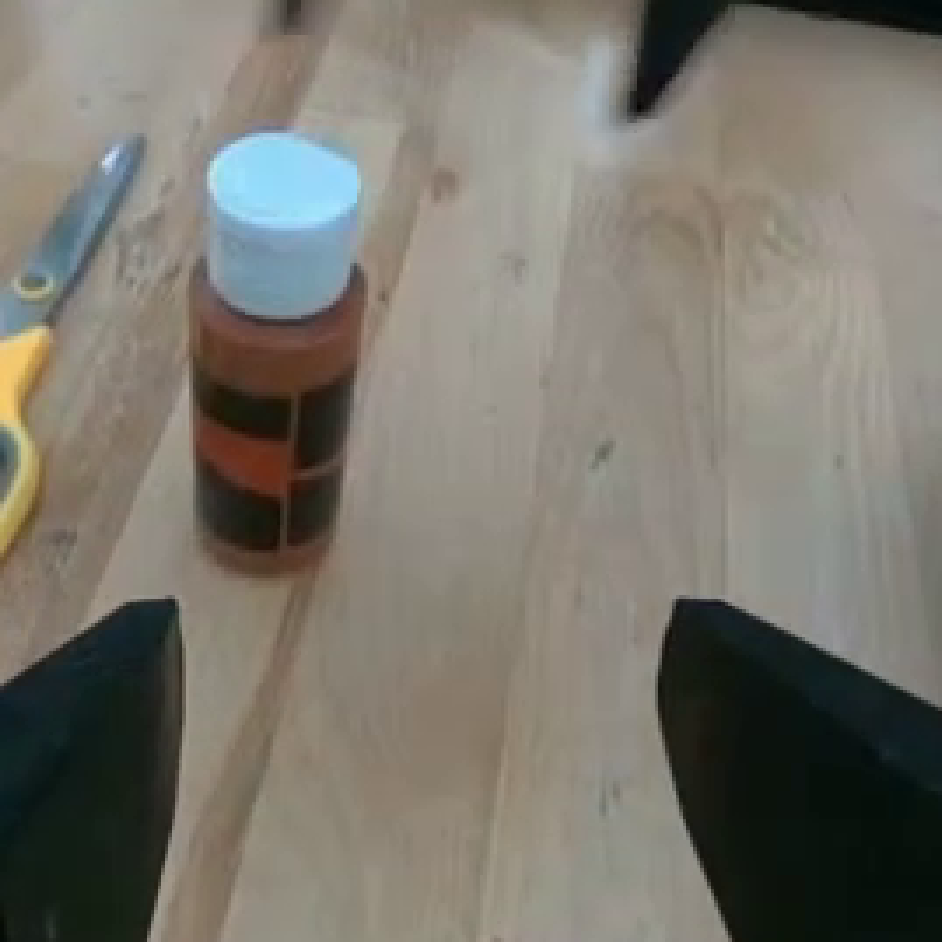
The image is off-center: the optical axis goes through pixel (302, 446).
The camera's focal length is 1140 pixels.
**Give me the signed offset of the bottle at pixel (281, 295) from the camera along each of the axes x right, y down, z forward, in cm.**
[-0.4, -2.7, 19.9]

